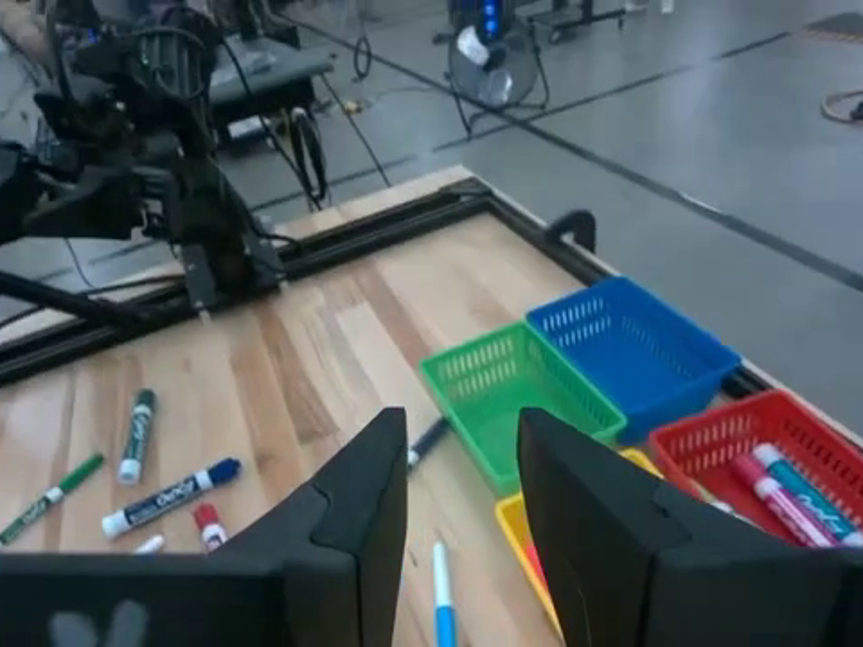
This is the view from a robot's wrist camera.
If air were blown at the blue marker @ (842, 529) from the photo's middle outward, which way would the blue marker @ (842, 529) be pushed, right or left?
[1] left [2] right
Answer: [2] right
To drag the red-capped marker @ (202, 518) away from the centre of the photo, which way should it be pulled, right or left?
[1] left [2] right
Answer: [1] left
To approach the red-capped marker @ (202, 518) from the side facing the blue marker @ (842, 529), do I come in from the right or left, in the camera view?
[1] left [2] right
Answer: [2] right
